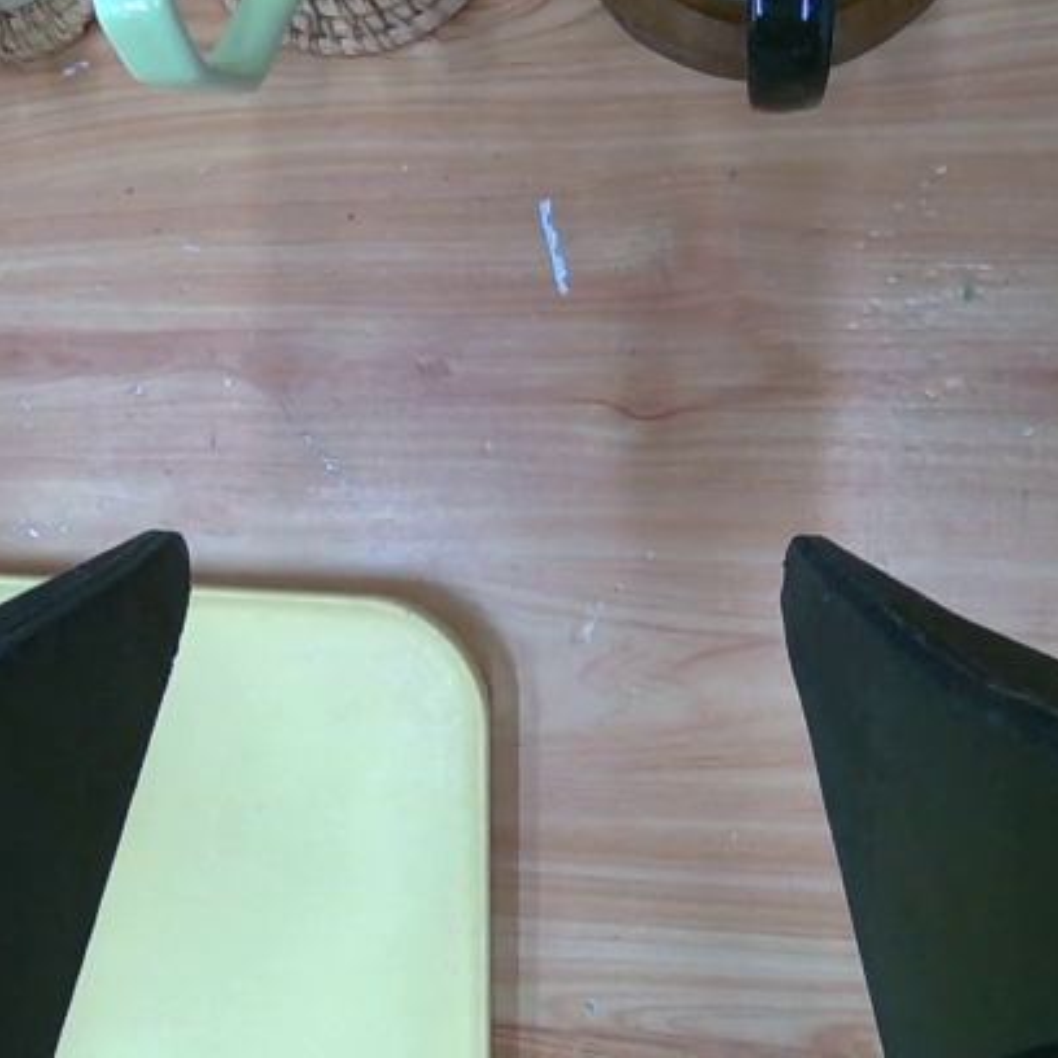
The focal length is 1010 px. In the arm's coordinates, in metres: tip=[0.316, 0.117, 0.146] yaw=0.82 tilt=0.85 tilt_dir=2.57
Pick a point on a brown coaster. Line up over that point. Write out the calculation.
Brown coaster: at (696, 27)
Where the gripper would land: (595, 485)
Offset right in the picture ≈ 0.027 m
Offset up in the picture ≈ 0.118 m
Picture right, in the arm's axes = (cos(yaw), sin(yaw)) = (cos(0.82), sin(0.82)) = (0.682, 0.731)
Picture up, in the arm's axes = (-sin(yaw), cos(yaw)) = (-0.731, 0.682)
Move = offset right · picture right + offset up · picture up = 0.027 · (0.682, 0.731) + 0.118 · (-0.731, 0.682) = (-0.068, 0.100) m
New position = tip + move = (0.316, 0.117) + (-0.068, 0.100) = (0.248, 0.217) m
Length of the move = √((-0.068)² + 0.100²) = 0.121 m
Lined up before the move (within 0.02 m)? 0.121 ≥ 0.02, so no
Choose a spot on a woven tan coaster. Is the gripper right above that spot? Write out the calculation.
Woven tan coaster: at (27, 32)
Where the gripper would land: (595, 485)
Offset right in the picture ≈ -0.168 m
Offset up in the picture ≈ 0.132 m
Picture right, in the arm's axes = (cos(yaw), sin(yaw)) = (cos(0.82), sin(0.82)) = (0.682, 0.731)
Picture up, in the arm's axes = (-sin(yaw), cos(yaw)) = (-0.731, 0.682)
Move = offset right · picture right + offset up · picture up = -0.168 · (0.682, 0.731) + 0.132 · (-0.731, 0.682) = (-0.211, -0.033) m
New position = tip + move = (0.316, 0.117) + (-0.211, -0.033) = (0.105, 0.084) m
Length of the move = √((-0.211)² + (-0.033)²) = 0.214 m
Lined up (within 0.02 m)? 0.214 ≥ 0.02, so no
